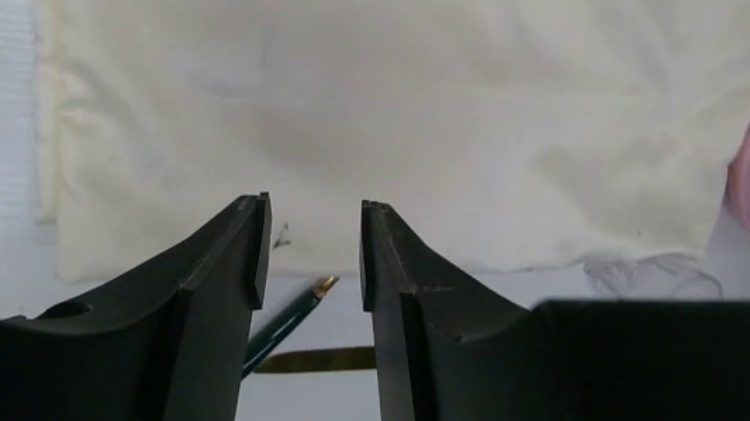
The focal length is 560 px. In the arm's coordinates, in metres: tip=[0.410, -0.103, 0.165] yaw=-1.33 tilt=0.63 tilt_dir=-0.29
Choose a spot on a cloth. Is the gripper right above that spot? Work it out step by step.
Cloth: pixel (494, 21)
Going straight down, the gripper lands at: (225, 89)
Offset right in the picture ≈ 0.153 m
Offset up in the picture ≈ 0.027 m
Picture right, in the arm's axes = (cos(yaw), sin(yaw)) = (cos(-1.33), sin(-1.33)) = (0.238, -0.971)
Picture up, in the arm's axes = (-sin(yaw), cos(yaw)) = (0.971, 0.238)
Move = offset right × picture right + offset up × picture up = 0.153 × (0.238, -0.971) + 0.027 × (0.971, 0.238) = (0.063, -0.142) m
Goal = tip + move = (0.410, -0.103) + (0.063, -0.142) = (0.473, -0.245) m
Distance to move = √(0.063² + (-0.142)²) = 0.155 m
Lined up (within 0.02 m)? 0.155 ≥ 0.02, so no
